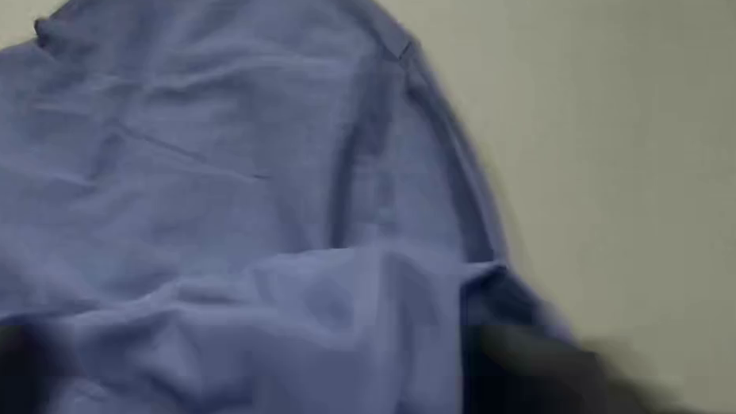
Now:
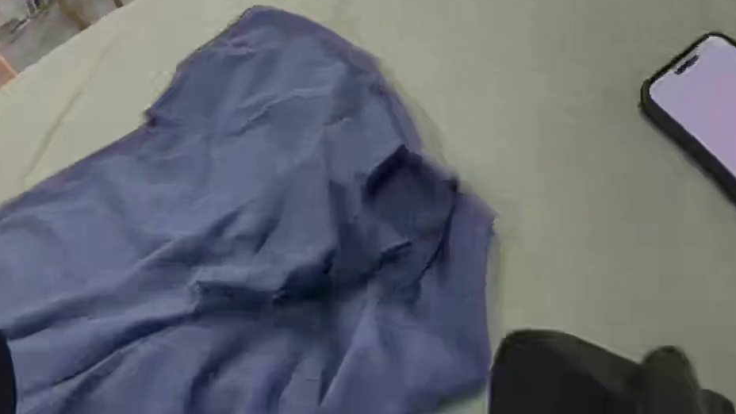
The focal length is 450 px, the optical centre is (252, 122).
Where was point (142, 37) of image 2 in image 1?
out of view
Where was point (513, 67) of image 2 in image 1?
[617, 134]
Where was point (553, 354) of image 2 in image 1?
on the gripper
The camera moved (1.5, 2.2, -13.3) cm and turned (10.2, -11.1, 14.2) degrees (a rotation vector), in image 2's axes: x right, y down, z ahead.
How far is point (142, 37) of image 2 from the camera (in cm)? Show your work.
In image 1: out of view, so can't triangulate
Depth ≈ 69.1 cm
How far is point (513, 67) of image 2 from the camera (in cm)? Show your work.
In image 1: (617, 134)
Lens distortion: too large to triangulate
Depth ≈ 25.0 cm
